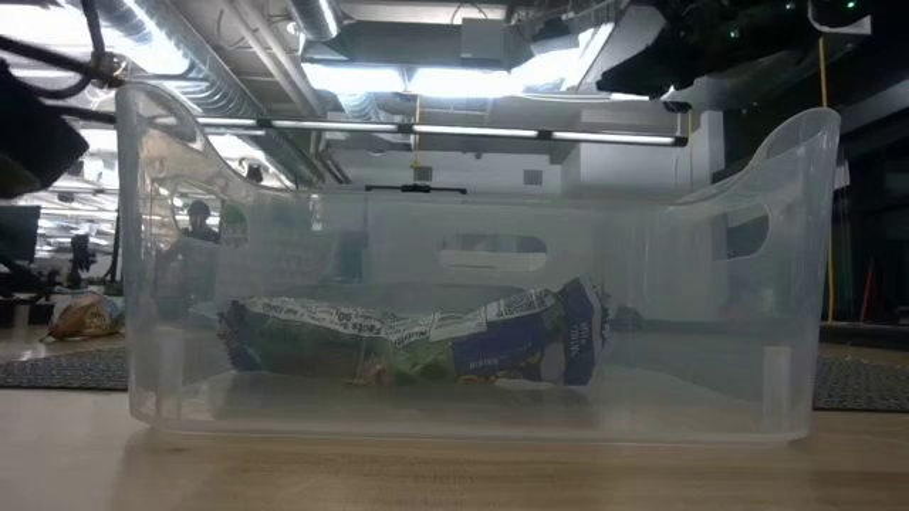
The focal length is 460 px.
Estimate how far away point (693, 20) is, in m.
0.427
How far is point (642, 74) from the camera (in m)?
0.495
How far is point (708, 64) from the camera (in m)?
0.435
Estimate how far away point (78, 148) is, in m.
0.226
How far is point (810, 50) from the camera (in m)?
0.478
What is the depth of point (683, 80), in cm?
53.3
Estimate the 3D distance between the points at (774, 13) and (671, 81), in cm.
12.1
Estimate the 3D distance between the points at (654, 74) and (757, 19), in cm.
11.6
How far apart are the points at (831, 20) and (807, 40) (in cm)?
3.7
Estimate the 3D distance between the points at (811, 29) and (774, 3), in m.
0.045
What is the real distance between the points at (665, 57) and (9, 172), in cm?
53.8
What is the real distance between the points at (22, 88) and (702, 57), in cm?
49.1
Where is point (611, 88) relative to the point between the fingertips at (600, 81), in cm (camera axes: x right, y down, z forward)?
1.8, 0.2, 1.6
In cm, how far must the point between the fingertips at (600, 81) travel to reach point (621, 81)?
3.2
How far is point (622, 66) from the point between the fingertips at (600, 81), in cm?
3.4
